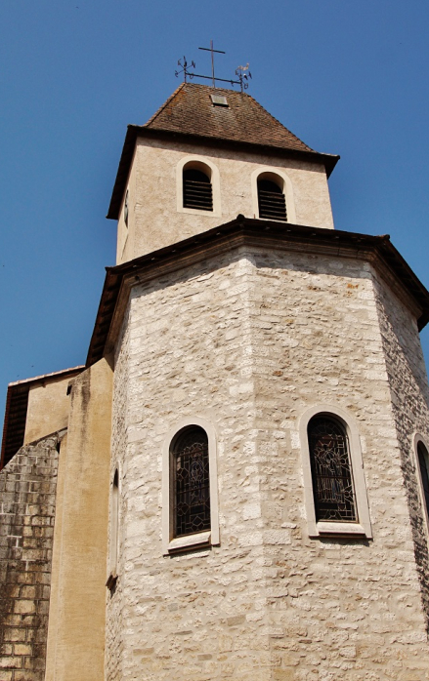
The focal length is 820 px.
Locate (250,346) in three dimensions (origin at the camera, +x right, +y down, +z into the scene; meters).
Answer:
(0.55, 0.09, 12.54)

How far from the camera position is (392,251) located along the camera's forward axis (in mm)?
14306

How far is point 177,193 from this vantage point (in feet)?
55.3

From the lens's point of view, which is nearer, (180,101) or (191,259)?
(191,259)

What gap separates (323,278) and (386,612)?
5.30 m

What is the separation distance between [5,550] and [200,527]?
4528mm

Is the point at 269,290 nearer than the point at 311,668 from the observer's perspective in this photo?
No

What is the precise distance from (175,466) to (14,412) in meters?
7.55

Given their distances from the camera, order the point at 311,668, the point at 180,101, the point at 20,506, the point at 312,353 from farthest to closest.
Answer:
the point at 180,101 > the point at 20,506 > the point at 312,353 > the point at 311,668

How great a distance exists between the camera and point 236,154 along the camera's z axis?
17775 mm

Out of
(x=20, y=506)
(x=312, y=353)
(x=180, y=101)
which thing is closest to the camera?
(x=312, y=353)

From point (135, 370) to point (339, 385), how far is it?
133 inches

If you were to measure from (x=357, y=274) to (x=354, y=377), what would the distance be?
1992mm

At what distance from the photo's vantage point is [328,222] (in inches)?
682

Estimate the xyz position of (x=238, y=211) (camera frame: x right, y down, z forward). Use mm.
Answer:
(506, -2686, 16823)

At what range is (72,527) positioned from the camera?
47.5 ft

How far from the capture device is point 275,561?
11.0 m

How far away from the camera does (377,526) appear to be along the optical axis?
38.4 ft

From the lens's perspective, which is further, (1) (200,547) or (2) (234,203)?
(2) (234,203)

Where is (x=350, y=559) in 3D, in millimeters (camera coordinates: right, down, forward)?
(1845, 2967, 11348)

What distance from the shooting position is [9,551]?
579 inches

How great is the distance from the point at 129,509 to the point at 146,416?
1.47m

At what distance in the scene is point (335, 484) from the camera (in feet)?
39.3
